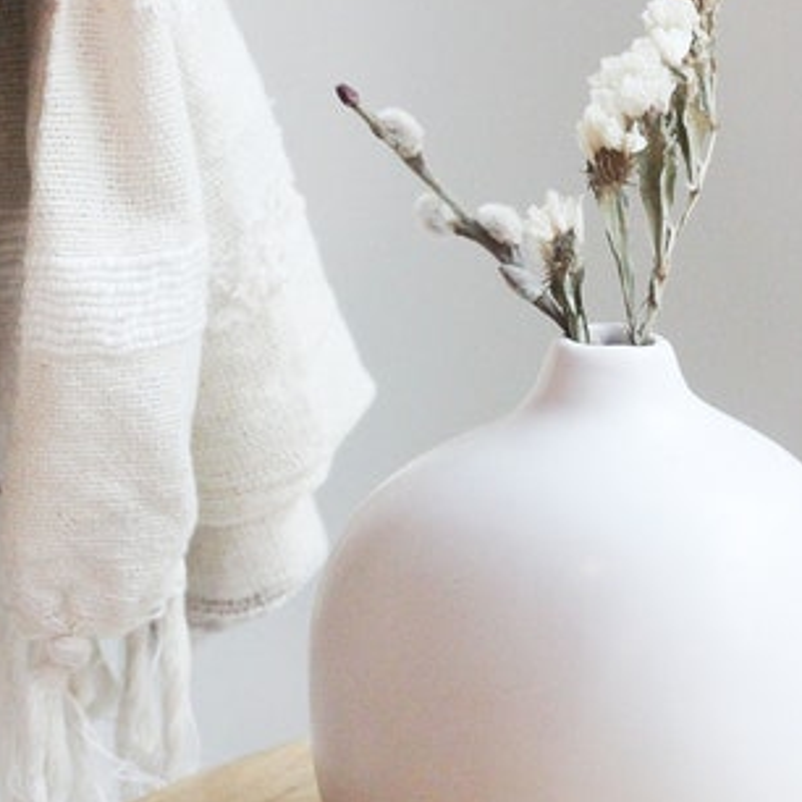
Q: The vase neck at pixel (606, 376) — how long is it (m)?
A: 0.037 metres.
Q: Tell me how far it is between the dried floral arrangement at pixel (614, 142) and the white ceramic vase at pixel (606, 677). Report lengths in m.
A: 0.128 metres.
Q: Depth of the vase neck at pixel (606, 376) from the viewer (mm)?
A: 854 millimetres.
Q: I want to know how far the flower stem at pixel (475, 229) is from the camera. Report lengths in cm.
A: 85.9 centimetres.
